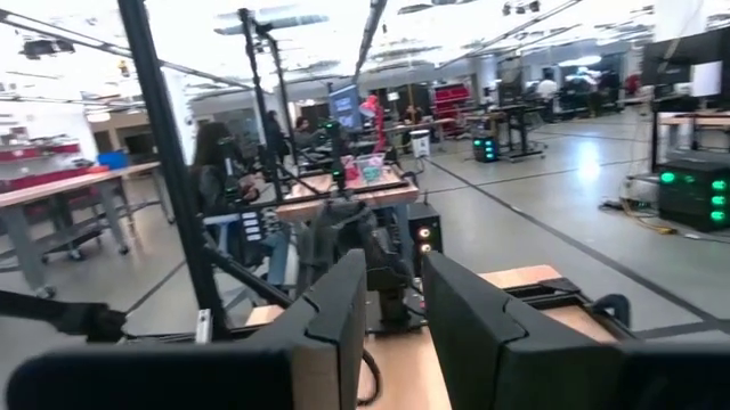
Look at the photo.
Seen from the camera, the surface at (x=504, y=71) lies further off than the surface at (x=647, y=283) by about 353cm.
In this image, the depth of the surface at (x=355, y=366) is roughly 8cm.
The estimated depth of the surface at (x=317, y=187) from the camera is 221cm.
